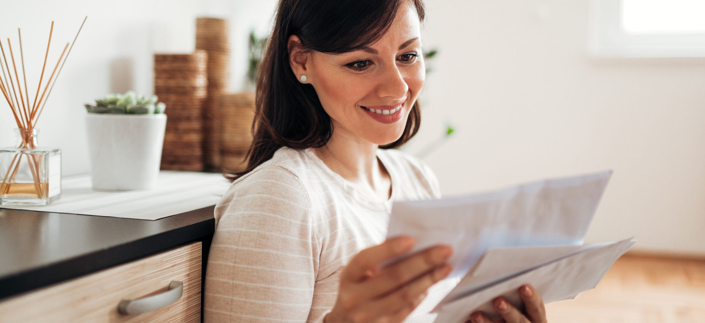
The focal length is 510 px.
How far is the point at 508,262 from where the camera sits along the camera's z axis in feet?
1.95

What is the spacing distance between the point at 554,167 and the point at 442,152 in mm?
677

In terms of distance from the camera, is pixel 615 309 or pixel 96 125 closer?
pixel 96 125

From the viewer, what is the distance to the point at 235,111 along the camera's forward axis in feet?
5.27

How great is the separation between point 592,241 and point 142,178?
278 centimetres

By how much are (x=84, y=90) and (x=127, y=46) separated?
0.20 meters

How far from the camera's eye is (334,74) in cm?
92

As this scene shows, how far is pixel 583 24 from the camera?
2918 mm

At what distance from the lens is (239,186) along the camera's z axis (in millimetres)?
849

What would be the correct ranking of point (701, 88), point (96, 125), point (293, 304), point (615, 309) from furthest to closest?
point (701, 88)
point (615, 309)
point (96, 125)
point (293, 304)

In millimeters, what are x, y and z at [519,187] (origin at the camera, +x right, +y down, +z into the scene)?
(184, 28, 561)

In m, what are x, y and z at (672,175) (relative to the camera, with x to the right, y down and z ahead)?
(1.83, 0.08, 2.91)

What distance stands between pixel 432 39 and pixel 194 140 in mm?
2088

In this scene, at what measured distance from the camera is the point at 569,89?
118 inches

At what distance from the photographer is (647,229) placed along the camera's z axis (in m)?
2.97

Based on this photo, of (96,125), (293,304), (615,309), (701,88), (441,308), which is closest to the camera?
(441,308)

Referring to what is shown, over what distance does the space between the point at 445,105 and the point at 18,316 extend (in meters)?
2.90

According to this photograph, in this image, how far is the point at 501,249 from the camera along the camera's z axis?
561 mm

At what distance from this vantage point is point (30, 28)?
1.10 metres

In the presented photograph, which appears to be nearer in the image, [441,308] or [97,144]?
[441,308]

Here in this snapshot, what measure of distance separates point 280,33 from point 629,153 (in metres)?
2.65

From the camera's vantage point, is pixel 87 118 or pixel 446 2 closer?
pixel 87 118

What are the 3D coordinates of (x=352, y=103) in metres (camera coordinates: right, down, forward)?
(0.00, -0.11, 0.93)
